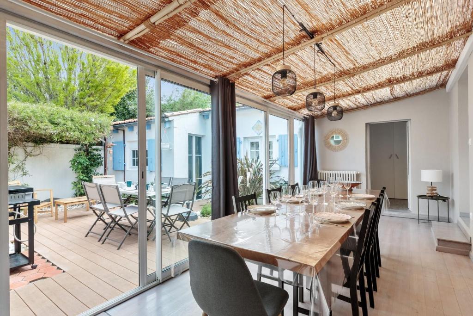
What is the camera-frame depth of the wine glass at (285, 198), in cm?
245.3
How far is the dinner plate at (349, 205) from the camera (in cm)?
236.5
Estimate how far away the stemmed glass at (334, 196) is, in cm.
240.0
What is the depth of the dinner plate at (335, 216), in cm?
187.8
